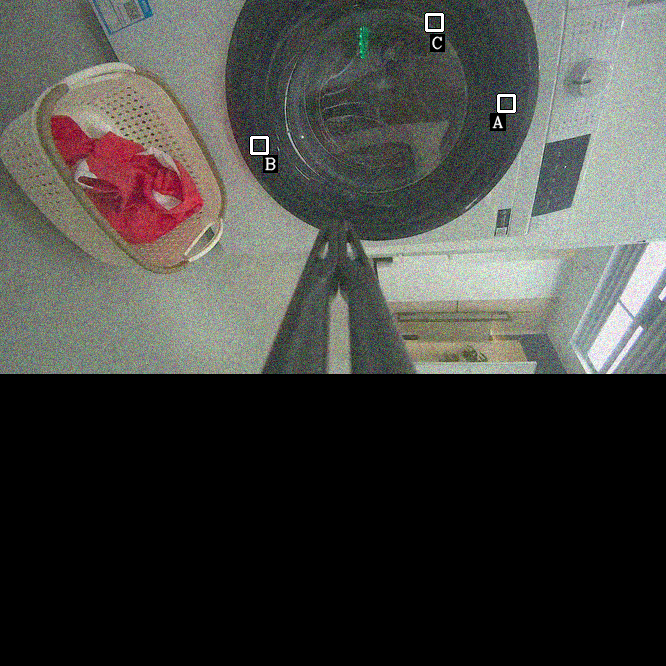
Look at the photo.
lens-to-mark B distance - 43.3 centimetres
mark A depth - 36.3 centimetres
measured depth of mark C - 35.0 centimetres
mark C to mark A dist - 15.6 centimetres
